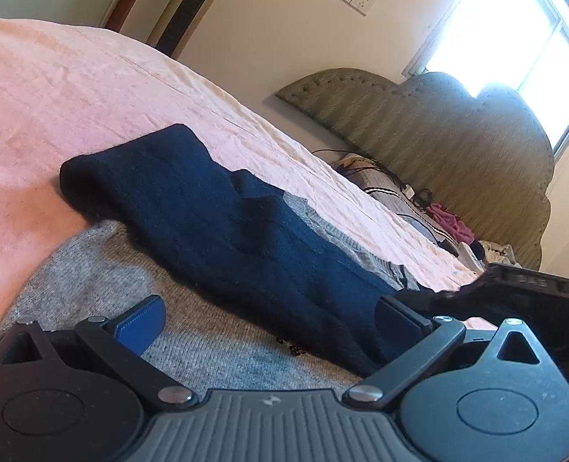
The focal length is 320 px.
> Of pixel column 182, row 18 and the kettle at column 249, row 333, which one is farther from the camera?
kettle not visible
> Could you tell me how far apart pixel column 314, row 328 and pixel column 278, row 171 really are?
roughly 10.2 in
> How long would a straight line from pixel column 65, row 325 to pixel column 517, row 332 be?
roughly 6.2 in
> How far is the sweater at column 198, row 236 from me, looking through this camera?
roughly 7.2 in
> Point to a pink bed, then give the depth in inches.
column 15, row 106, 6.6 in
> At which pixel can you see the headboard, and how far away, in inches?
column 449, row 141, 50.9 in
